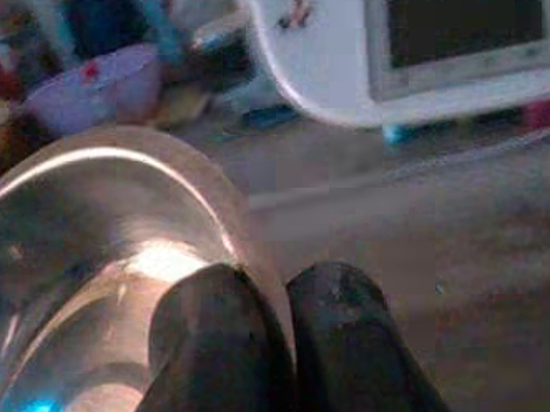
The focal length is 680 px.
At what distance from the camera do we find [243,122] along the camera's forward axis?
1.943ft

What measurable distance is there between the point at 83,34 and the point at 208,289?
67.4 cm

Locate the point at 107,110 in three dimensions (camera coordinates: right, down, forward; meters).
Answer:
(-0.146, -0.082, 0.577)

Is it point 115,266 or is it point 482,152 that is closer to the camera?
point 115,266

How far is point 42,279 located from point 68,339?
1.8 centimetres

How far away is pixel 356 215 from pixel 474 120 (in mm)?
116

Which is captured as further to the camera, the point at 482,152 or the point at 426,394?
the point at 482,152

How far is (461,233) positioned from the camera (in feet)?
1.112

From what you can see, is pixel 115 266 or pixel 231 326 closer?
pixel 231 326

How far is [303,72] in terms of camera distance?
1.451ft

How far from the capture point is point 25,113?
2.016ft

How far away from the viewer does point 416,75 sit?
0.411m

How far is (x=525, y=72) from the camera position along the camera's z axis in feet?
1.262

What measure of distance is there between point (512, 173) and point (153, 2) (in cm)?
43.8

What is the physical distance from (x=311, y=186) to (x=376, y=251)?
9.9cm

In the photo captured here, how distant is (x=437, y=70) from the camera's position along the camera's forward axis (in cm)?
40.6

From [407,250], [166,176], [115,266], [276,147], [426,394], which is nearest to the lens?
[426,394]

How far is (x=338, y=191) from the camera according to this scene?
1.373 ft

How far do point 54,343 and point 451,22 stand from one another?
0.320 meters

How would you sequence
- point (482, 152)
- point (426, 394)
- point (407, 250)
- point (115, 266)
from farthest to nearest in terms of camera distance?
point (482, 152)
point (407, 250)
point (115, 266)
point (426, 394)

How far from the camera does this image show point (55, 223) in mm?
163

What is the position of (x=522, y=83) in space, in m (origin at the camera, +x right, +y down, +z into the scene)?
(0.135, -0.066, 0.384)

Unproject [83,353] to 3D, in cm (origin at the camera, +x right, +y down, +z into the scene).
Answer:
(-4.9, 3.7, 16.4)
